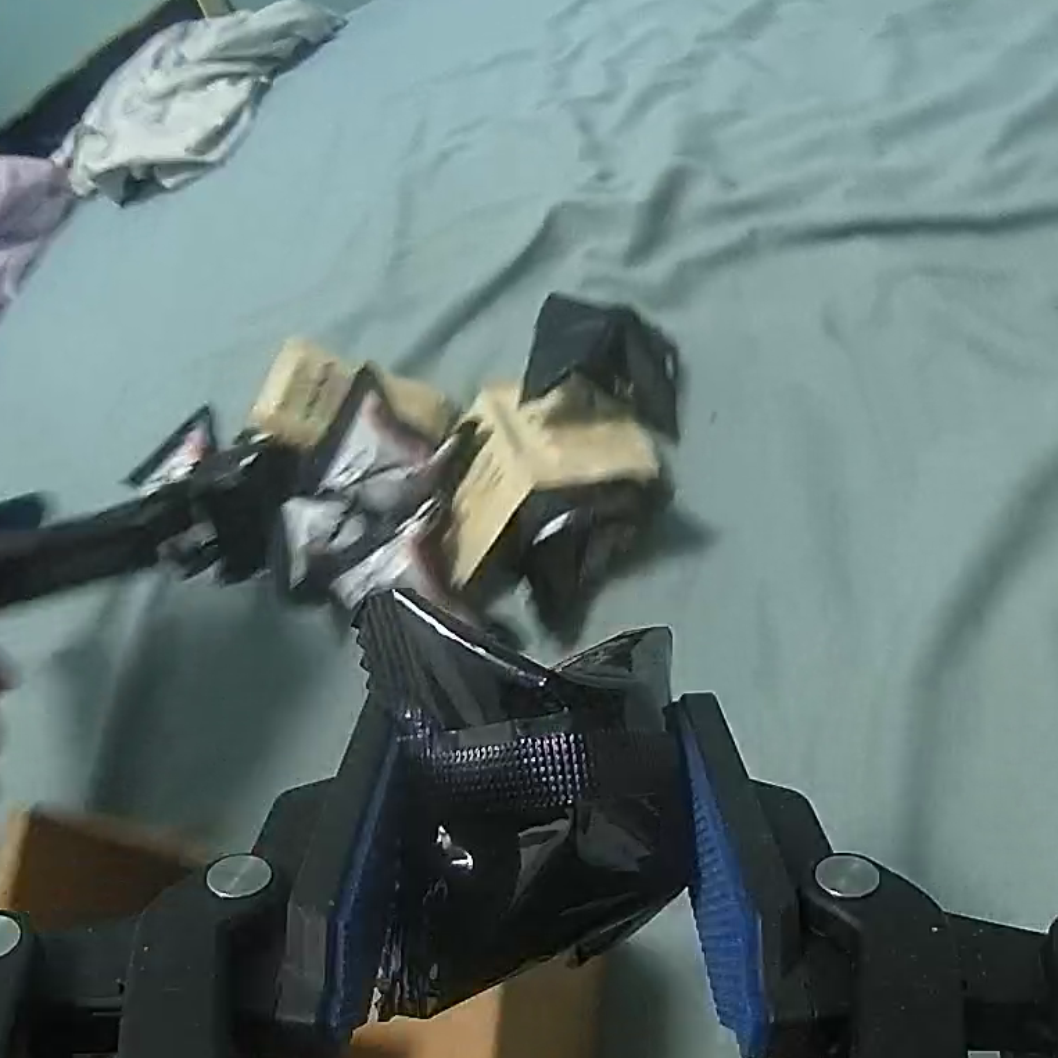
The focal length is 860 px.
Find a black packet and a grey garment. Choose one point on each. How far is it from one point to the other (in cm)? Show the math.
Black packet: at (605, 343), depth ≈ 29.8 cm
Grey garment: at (174, 111), depth ≈ 70.9 cm
Difference across the image ≈ 49.1 cm
Depth difference = 70.9 − 29.8 = 41.1 cm
Straight-line distance = √(difference across the image² + depth difference²) = √(49.1² + 41.1²) = 64.0 cm
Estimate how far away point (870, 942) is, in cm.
6.3
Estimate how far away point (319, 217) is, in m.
0.53
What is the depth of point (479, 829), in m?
0.10
